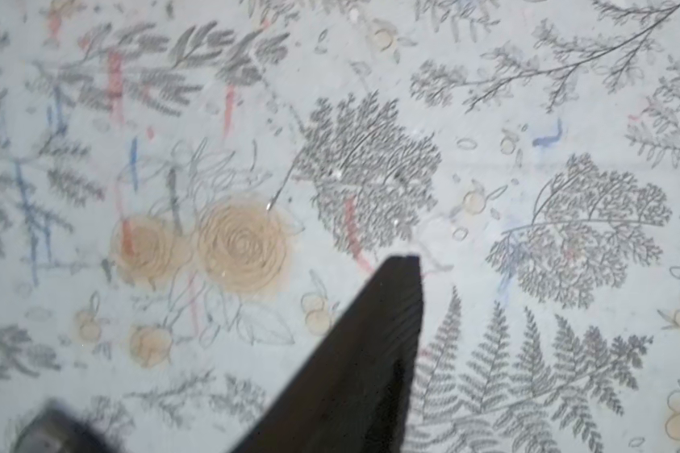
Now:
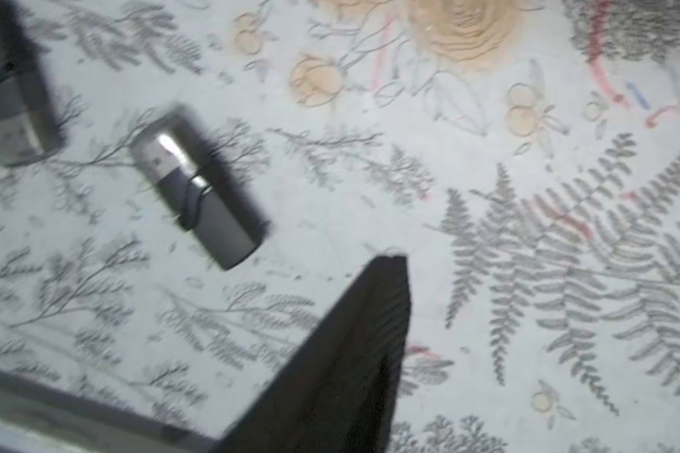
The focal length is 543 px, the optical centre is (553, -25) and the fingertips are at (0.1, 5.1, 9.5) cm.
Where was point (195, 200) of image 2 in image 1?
out of view
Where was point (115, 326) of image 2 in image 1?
out of view
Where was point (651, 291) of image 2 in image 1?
[466, 425]
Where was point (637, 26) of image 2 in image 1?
[381, 217]
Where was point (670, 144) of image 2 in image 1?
[439, 301]
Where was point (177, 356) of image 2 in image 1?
out of view
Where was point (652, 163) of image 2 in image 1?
[431, 321]
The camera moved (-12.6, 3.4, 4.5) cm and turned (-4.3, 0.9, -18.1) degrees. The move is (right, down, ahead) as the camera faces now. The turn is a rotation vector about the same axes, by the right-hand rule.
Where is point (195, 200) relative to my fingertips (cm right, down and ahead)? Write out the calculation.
Match in image 1: out of view, so can't triangulate
Depth by eye ≈ 18.7 cm
Right of the camera ≈ -12.3 cm
Down from the camera ≈ 7.3 cm
Offset = (right, down, depth) − fingertips = (-12.3, 7.3, 18.7) − (0.1, 5.1, 9.5) = (-12.4, 2.2, 9.2) cm
Between the fingers? no
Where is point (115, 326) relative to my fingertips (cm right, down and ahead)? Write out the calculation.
Match in image 1: out of view, so can't triangulate
Depth by eye ≈ 20.3 cm
Right of the camera ≈ -16.4 cm
Down from the camera ≈ 12.3 cm
Offset = (right, down, depth) − fingertips = (-16.4, 12.3, 20.3) − (0.1, 5.1, 9.5) = (-16.5, 7.2, 10.8) cm
Between the fingers? no
